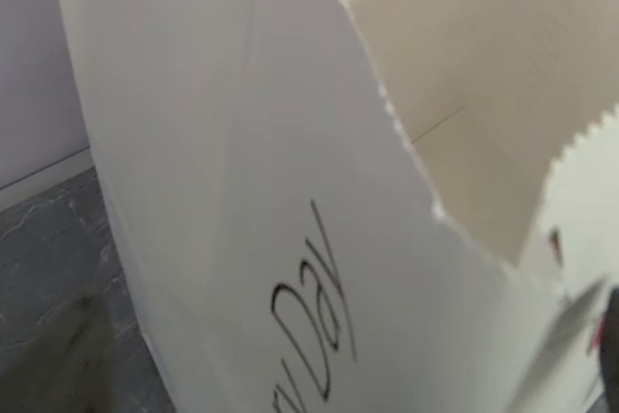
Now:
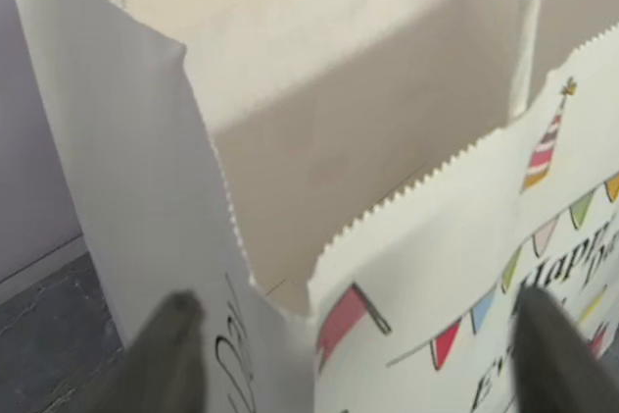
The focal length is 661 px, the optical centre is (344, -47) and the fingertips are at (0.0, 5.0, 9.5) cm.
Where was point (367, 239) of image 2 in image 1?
[594, 159]
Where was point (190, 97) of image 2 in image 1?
out of view
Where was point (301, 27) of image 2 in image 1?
out of view
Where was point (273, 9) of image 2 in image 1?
out of view
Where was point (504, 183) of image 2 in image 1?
out of view
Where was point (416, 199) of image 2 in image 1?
out of view
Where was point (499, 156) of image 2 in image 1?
out of view
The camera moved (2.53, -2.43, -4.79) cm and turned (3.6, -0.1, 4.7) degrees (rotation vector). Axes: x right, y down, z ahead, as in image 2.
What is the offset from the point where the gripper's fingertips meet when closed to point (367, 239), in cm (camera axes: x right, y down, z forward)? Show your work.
In image 1: (594, 159)
Lens distortion: small
Corrected for the turn = (594, 159) rotated by (-3.6, 0.1, -4.7) degrees = (619, 184)
Disparity in x = 619 - 367 = 252 px
Pixels from centre = 619 - 344 = 275 px
Depth = (focal length · move right - pixels from centre · move ahead) / disparity = (661 · 2.53 - 275 · (-4.79)) / 252 = (1672.33 - (-1317.25)) / 252 = 2989.58 / 252 = 11.9 cm
Right of the camera ≈ 0.4 cm
Down from the camera ≈ 4.8 cm
Offset = (right, down, depth) - fingertips = (0.4, 4.8, 11.9) - (0.0, 5.0, 9.5) = (0.4, -0.2, 2.4) cm
Is that point where the fingertips would close? no
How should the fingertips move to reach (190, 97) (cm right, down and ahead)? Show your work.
In image 1: out of view, so can't triangulate
Depth ≈ 13.6 cm
Right of the camera ≈ -3.2 cm
Down from the camera ≈ 2.8 cm
Offset = (right, down, depth) - fingertips = (-3.2, 2.8, 13.6) - (0.0, 5.0, 9.5) = (-3.2, -2.2, 4.1) cm
Is that point where the fingertips would close? no
